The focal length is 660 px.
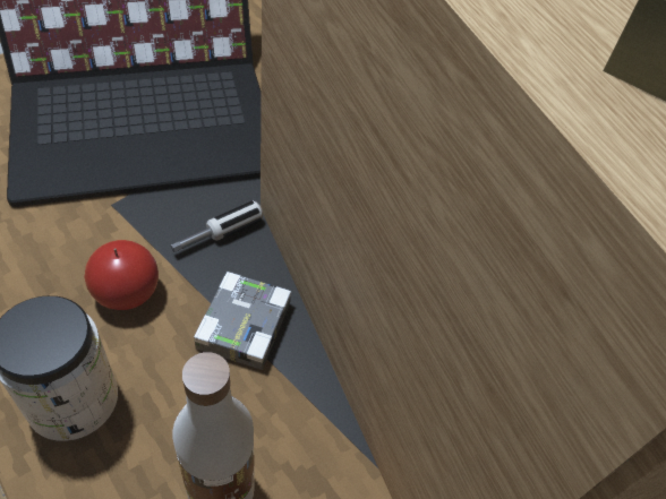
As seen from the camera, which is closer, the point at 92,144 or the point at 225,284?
the point at 225,284

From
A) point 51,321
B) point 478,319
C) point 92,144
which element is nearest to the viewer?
point 478,319

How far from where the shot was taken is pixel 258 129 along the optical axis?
88.6 centimetres

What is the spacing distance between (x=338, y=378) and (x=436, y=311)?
285 millimetres

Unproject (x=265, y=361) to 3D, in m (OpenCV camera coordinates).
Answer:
(-0.070, 0.117, 0.685)

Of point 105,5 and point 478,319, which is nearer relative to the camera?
point 478,319

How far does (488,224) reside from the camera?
335 mm

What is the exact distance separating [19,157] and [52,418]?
0.38m

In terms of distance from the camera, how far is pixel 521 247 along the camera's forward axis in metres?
0.31

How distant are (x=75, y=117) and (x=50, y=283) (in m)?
0.26

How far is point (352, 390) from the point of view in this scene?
2.108 ft

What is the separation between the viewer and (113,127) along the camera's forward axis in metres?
0.86

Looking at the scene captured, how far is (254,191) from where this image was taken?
0.83 metres

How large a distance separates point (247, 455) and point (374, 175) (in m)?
0.23

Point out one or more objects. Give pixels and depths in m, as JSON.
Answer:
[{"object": "screwdriver", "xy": [224, 224], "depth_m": 0.762}, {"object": "box", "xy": [242, 320], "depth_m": 0.685}, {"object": "laptop", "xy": [126, 84], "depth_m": 0.916}, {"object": "bottle", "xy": [214, 441], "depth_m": 0.462}]

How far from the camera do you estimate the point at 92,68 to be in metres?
0.92

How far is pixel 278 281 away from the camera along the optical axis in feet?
2.46

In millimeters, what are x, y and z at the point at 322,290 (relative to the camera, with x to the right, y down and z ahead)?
(-11, 40, 652)
